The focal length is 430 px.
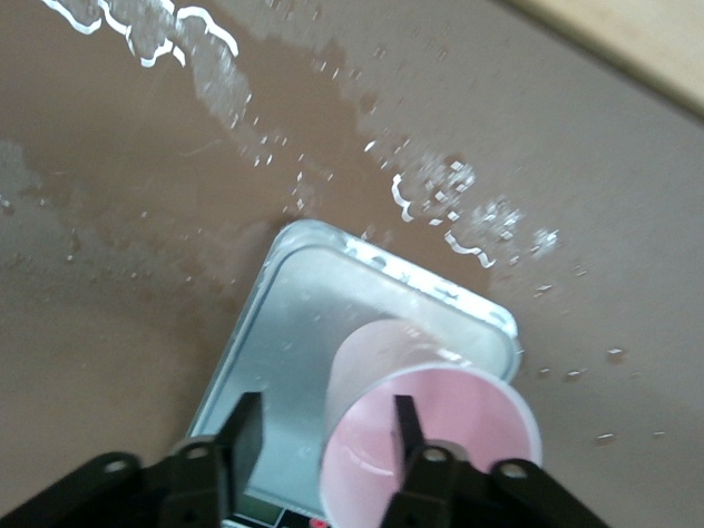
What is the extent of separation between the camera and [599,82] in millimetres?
236

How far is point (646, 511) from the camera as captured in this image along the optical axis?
0.295m

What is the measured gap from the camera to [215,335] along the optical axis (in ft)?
0.824

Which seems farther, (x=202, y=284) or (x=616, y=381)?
(x=616, y=381)

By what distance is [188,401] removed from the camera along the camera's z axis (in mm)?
258

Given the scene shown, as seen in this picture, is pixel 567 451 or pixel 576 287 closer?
pixel 576 287

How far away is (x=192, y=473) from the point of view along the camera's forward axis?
0.351ft

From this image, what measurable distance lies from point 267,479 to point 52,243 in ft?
0.571

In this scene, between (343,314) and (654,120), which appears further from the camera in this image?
(654,120)

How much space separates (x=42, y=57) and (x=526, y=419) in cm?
27.8

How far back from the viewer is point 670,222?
0.254 m

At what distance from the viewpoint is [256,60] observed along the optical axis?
224 mm

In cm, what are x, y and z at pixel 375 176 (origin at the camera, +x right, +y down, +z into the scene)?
(1.3, -4.8, 23.9)

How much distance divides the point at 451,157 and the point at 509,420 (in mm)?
142

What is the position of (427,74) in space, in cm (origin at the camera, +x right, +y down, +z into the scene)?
(4.0, -10.1, 23.0)

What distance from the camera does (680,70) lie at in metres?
0.227

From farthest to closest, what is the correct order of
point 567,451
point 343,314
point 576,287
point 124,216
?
point 567,451 > point 576,287 > point 124,216 > point 343,314

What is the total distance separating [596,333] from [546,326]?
3.4 cm

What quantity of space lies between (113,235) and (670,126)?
0.319 m

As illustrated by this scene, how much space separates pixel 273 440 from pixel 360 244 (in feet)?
0.368

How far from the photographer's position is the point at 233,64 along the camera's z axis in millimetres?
224

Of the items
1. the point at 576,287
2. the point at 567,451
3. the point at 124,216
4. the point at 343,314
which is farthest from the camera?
the point at 567,451

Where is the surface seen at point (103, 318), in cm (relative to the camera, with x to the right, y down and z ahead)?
(-14.2, 3.1, 24.5)
